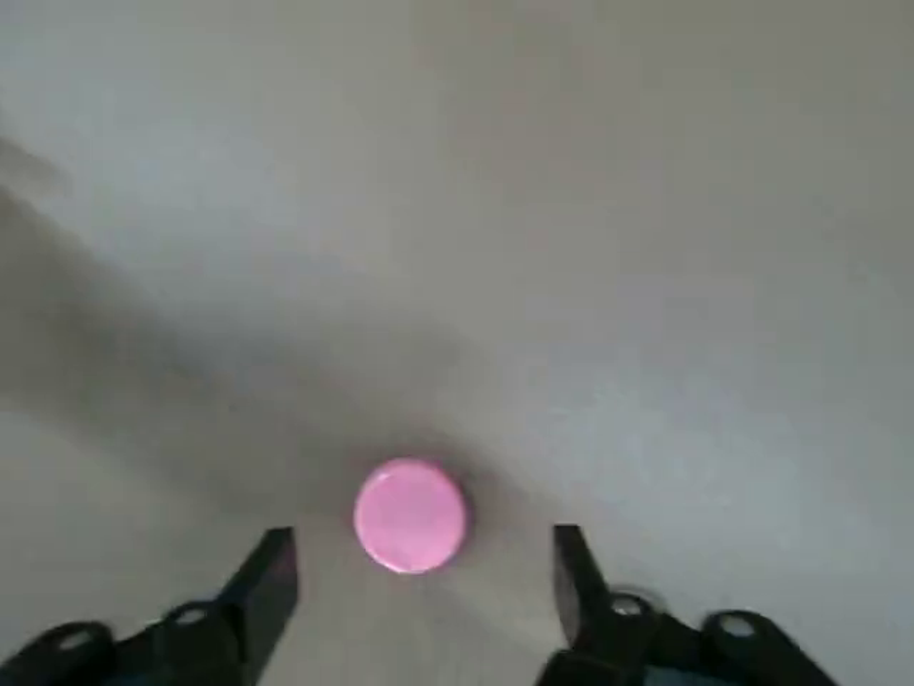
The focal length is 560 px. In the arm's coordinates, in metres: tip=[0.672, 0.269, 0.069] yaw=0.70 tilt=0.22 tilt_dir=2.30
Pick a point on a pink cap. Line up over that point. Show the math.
Pink cap: pixel (412, 515)
Going straight down, the gripper lands at: (437, 505)
Offset right in the image ≈ -0.010 m
Offset up in the image ≈ -0.004 m
Image right, in the arm's axes = (cos(yaw), sin(yaw)) = (cos(0.70), sin(0.70)) = (0.765, 0.644)
Image up, in the arm's axes = (-sin(yaw), cos(yaw)) = (-0.644, 0.765)
Move = offset right * image right + offset up * image up = -0.010 * (0.765, 0.644) + (-0.004) * (-0.644, 0.765) = (-0.005, -0.010) m
Goal = tip + move = (0.672, 0.269) + (-0.005, -0.010) = (0.667, 0.259) m
Distance to move = sqrt((-0.005)^2 + (-0.010)^2) = 0.011 m
Lined up before moving (within 0.02 m)? 0.011 < 0.02, so yes
